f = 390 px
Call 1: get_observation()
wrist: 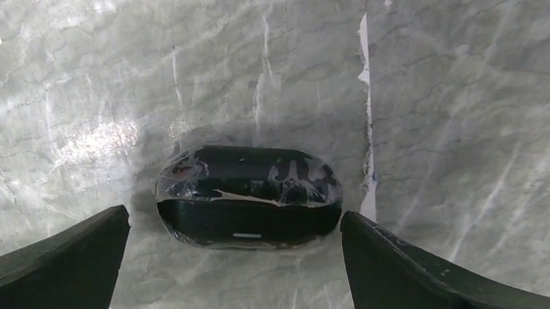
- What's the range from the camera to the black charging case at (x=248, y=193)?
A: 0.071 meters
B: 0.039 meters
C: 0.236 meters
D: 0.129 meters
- D: 0.129 meters
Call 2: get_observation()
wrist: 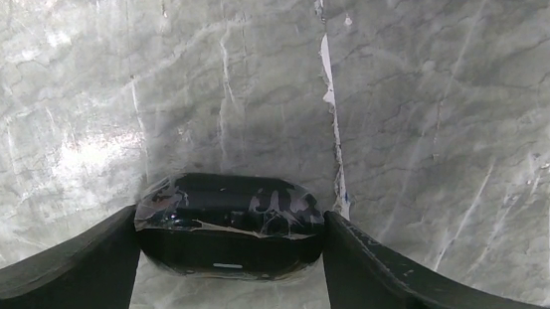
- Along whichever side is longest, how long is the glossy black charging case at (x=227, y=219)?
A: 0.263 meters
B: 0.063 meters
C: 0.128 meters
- B: 0.063 meters
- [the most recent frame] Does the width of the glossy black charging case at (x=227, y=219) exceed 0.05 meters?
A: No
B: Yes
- A: No
